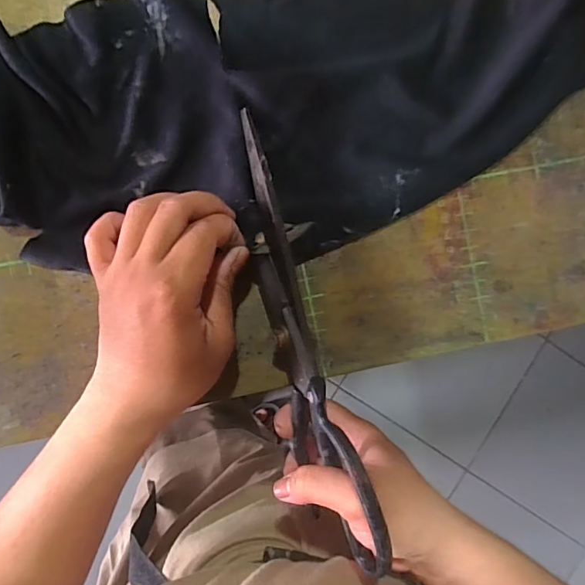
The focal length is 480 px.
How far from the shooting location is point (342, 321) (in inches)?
11.46

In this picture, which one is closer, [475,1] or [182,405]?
[182,405]

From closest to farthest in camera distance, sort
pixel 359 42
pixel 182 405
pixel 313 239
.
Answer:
pixel 182 405 → pixel 313 239 → pixel 359 42

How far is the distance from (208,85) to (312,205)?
0.090 meters

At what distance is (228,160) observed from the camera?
0.285 meters

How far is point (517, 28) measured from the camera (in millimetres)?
323

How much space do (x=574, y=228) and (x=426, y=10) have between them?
15.8 cm

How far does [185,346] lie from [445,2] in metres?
0.259

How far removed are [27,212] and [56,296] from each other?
0.046 metres

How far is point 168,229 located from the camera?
0.228m

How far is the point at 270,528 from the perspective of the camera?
1.031ft

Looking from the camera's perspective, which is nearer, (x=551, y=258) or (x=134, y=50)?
(x=134, y=50)

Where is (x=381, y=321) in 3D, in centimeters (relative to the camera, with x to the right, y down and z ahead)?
(5.1, 1.9, 29.3)

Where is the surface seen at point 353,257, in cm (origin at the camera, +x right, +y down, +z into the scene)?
(3.4, -1.8, 29.8)

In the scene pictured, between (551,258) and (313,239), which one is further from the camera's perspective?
(551,258)

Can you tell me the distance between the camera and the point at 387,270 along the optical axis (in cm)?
29.9

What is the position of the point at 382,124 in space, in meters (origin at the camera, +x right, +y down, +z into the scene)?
(0.050, -0.093, 0.305)

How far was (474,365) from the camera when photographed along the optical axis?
1.269 meters

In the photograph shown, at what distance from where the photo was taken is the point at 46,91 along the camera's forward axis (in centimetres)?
27.1

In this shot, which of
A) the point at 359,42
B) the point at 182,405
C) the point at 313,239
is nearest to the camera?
the point at 182,405

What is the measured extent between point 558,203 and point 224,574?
0.299m

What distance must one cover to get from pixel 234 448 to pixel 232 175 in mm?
318

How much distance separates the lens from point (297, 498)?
0.245 m
